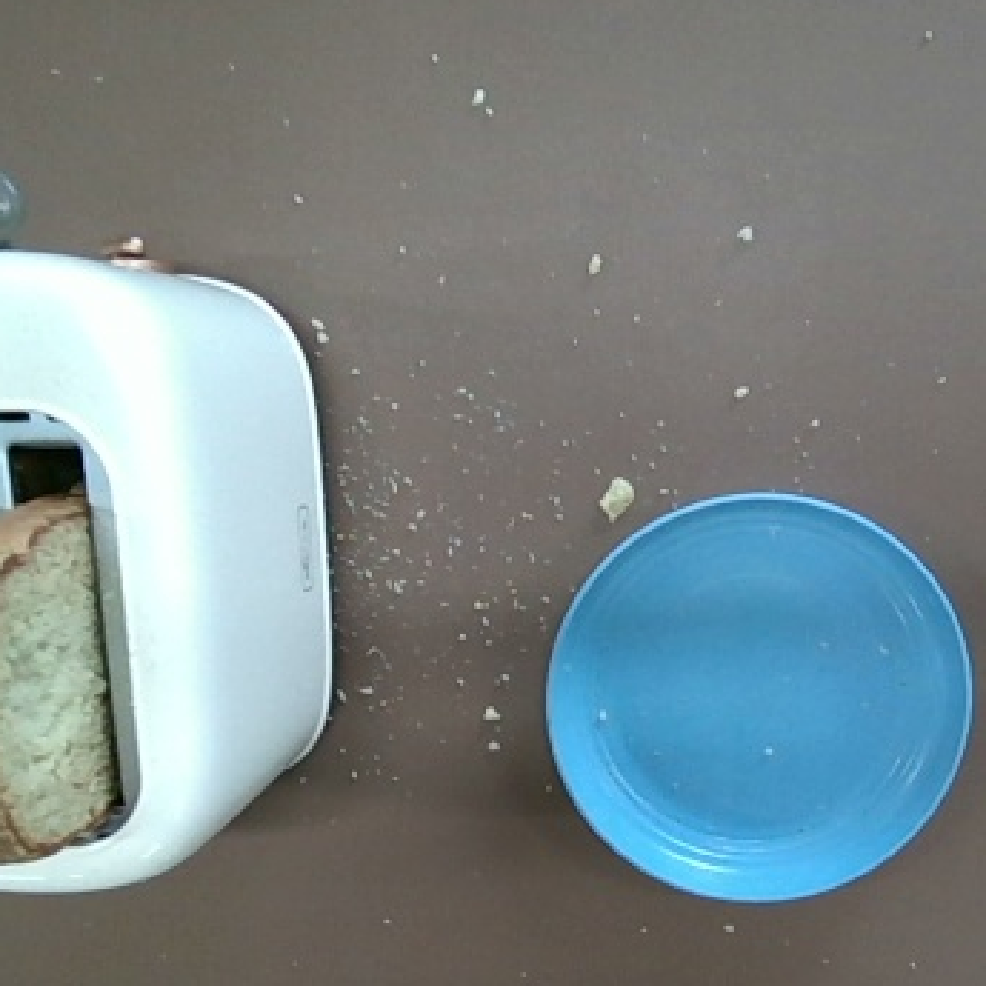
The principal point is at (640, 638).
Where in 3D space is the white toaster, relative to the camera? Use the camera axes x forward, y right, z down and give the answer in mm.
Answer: 352, -203, -84
